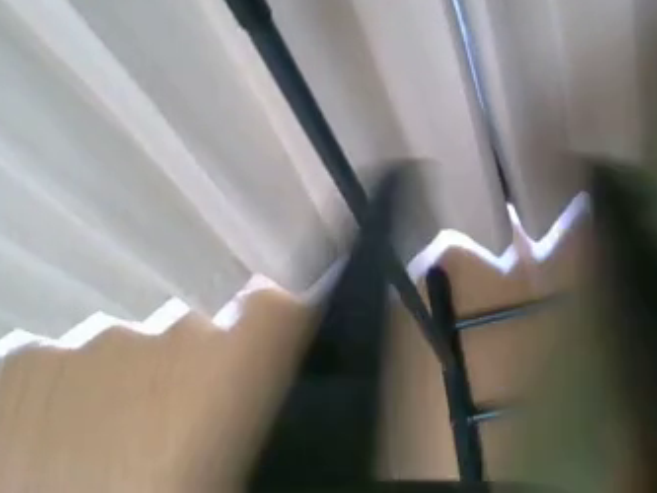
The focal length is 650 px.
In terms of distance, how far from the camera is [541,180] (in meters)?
1.024

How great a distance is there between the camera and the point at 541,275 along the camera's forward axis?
3.755 ft

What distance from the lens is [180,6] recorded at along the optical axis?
30.53 inches

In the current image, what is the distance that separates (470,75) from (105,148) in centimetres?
53.2

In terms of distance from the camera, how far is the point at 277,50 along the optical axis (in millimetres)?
523

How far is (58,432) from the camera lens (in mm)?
1353

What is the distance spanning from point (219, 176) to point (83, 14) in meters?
0.323

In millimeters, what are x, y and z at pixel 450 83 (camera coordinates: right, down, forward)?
(161, -215, 832)

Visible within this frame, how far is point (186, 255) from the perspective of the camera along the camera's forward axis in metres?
1.208

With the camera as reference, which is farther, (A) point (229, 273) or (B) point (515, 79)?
(A) point (229, 273)

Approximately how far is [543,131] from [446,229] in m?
0.307

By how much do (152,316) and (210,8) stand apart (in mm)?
754

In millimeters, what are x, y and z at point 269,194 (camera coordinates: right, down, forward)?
(-90, -86, 1074)

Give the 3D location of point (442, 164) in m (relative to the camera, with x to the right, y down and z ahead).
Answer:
(0.181, -0.130, 1.007)

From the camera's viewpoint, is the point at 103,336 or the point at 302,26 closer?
the point at 302,26

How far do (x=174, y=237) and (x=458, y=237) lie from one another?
49.8 cm

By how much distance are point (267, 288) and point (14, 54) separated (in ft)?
2.095

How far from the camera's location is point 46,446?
1349mm

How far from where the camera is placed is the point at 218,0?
75.6 centimetres

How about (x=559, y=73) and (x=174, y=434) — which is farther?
(x=174, y=434)

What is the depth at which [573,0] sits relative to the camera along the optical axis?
765mm
